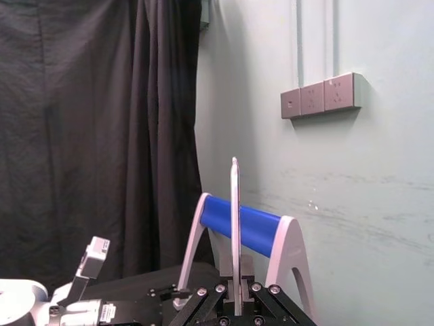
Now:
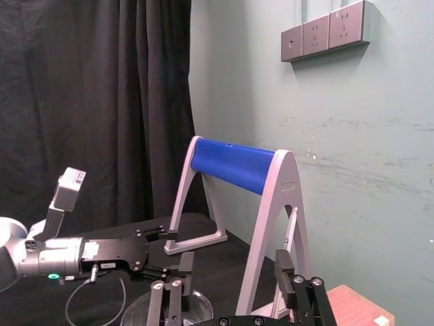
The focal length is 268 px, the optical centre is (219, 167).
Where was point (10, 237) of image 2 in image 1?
[35, 302]
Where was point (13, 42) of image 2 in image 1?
[35, 99]
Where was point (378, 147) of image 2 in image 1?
[376, 201]
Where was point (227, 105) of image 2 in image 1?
[231, 154]
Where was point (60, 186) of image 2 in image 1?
[88, 256]
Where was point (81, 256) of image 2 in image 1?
[99, 319]
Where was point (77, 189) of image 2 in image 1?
[103, 258]
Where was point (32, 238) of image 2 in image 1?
[56, 304]
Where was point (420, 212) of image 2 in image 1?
[422, 267]
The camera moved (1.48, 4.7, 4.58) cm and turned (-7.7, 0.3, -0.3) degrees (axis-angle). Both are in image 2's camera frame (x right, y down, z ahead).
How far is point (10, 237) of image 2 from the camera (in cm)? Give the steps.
Same point in image 1: (35, 302)
Lens distortion: small
Corrected for the turn = (35, 302) rotated by (7.7, -0.3, 0.3) degrees = (43, 259)
Shift in x = 43 - 10 = 33 px
Pixels from centre = 43 - 219 = -176 px
Depth = (focal length * move right - pixels from centre * move ahead) / shift = (268 * 1.48 - (-176) * 4.58) / 33 = (396.64 - (-806.08)) / 33 = 1202.72 / 33 = 36.4 cm
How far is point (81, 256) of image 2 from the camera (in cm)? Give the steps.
Same point in image 1: (99, 319)
Lens distortion: small
Corrected for the turn = (99, 319) rotated by (7.7, -0.3, 0.3) degrees = (104, 274)
Shift in x = 104 - 81 = 23 px
Pixels from centre = 104 - 219 = -115 px
Depth = (focal length * move right - pixels from centre * move ahead) / shift = (268 * 1.48 - (-115) * 4.58) / 23 = (396.64 - (-526.7)) / 23 = 923.34 / 23 = 40.1 cm
